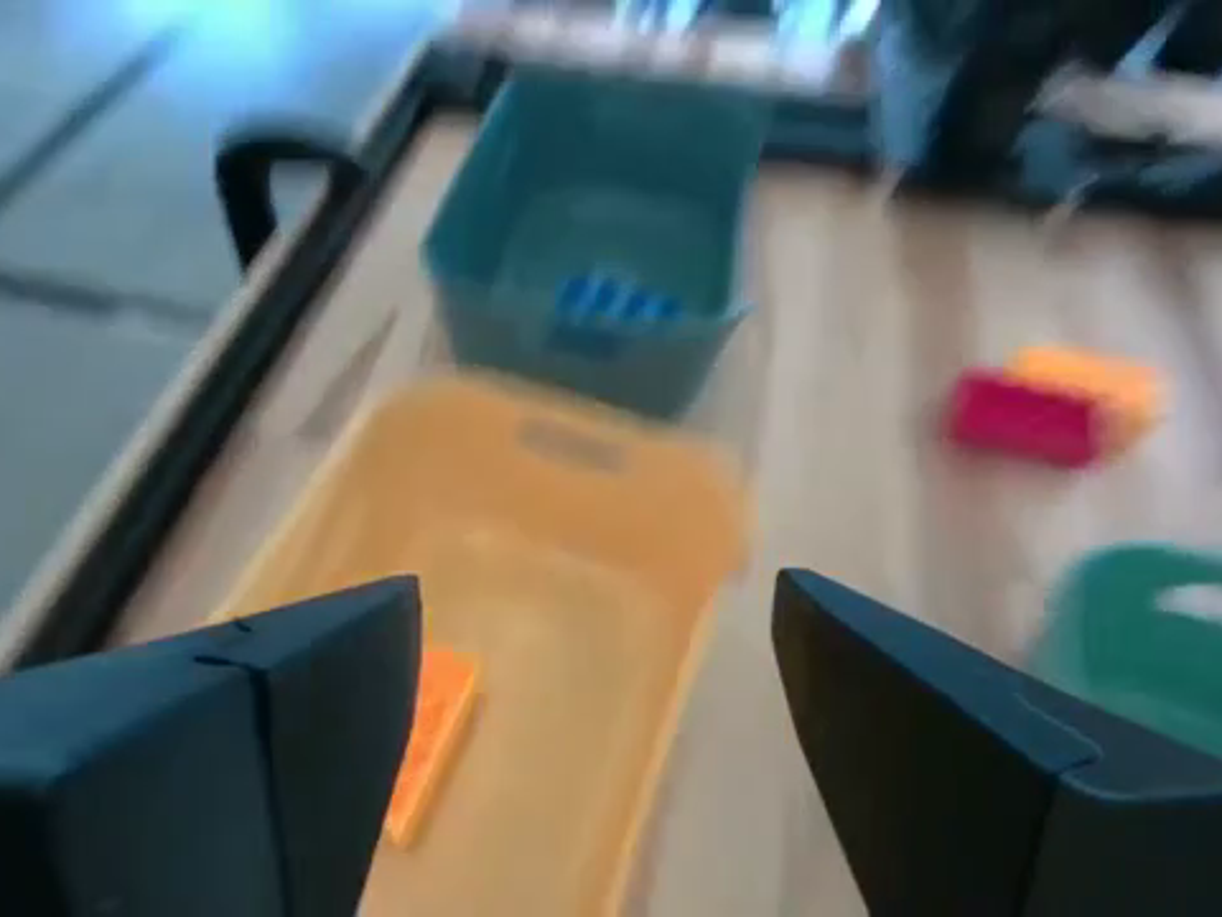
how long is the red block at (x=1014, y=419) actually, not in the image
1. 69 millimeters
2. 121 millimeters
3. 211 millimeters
1
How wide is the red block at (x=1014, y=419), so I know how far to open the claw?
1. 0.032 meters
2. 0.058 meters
1
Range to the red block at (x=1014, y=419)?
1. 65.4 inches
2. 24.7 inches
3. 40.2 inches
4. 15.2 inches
4
